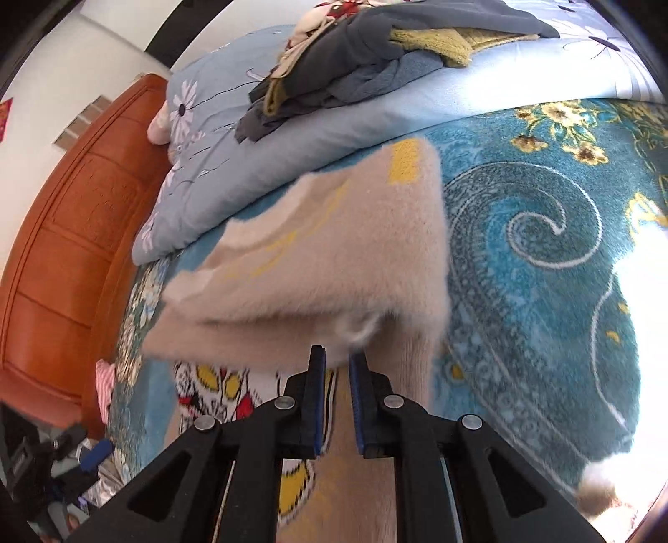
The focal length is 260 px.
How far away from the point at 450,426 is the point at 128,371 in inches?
29.76

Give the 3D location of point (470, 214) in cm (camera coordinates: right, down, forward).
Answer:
(9.4, -5.0, 15.4)

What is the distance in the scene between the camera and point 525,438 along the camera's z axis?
8.6 cm

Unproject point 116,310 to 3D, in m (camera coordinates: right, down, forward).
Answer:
(-0.813, 0.086, 0.703)

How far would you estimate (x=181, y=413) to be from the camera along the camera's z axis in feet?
0.680

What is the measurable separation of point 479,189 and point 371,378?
15.3 cm

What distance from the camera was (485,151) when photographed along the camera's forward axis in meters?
0.160

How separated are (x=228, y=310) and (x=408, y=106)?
23.7cm

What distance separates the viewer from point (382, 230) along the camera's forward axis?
0.120 m

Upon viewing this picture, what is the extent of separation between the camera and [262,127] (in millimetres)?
338

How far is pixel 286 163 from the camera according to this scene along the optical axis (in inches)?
10.92

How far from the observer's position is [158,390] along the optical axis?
0.341 metres

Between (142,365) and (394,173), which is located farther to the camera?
(142,365)

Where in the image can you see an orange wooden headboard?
[71,217]

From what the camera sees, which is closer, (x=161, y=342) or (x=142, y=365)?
(x=161, y=342)

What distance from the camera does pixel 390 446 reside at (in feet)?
0.210

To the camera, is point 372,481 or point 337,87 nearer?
point 372,481

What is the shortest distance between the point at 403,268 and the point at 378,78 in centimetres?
20.8
